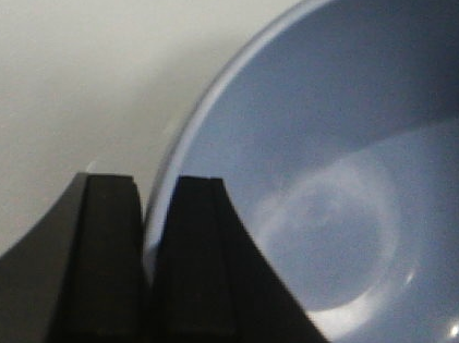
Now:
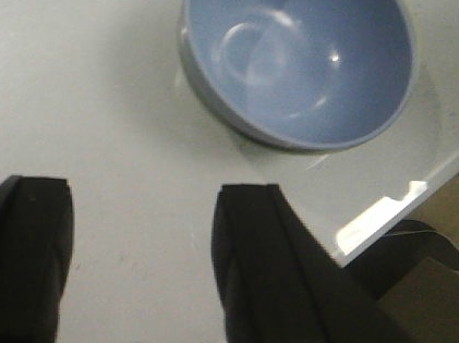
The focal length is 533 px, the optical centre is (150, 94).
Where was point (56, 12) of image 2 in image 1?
[30, 60]
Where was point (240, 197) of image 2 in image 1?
on the gripper
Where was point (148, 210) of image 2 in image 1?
hidden
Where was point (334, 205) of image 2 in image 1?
hidden
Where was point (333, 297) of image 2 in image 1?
on the gripper
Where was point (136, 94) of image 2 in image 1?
hidden
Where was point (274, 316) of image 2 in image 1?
on the gripper
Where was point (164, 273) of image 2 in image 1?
out of view
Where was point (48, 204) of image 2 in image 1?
on the gripper
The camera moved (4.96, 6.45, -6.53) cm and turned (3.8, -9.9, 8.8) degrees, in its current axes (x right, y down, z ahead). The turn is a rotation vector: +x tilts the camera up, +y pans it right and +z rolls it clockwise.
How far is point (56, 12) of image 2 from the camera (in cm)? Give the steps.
Same point in image 1: (30, 60)
Lens distortion: small
With the camera's turn undone = (30, 60) rotated by (-3.8, 9.9, -8.8) degrees = (123, 107)
Disparity in y = 107 - 12 = 95 px
Pixels from centre = 107 - 94 = 13 px
Depth = (focal length × move down - pixels from centre × move ahead) / disparity = (533 × 6.45 - 13 × (-6.53)) / 95 = (3437.85 - (-84.89)) / 95 = 3522.74 / 95 = 37.1 cm
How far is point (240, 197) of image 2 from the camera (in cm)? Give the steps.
Same point in image 1: it moves with the camera, so can't triangulate
Estimated depth ≈ 10.7 cm
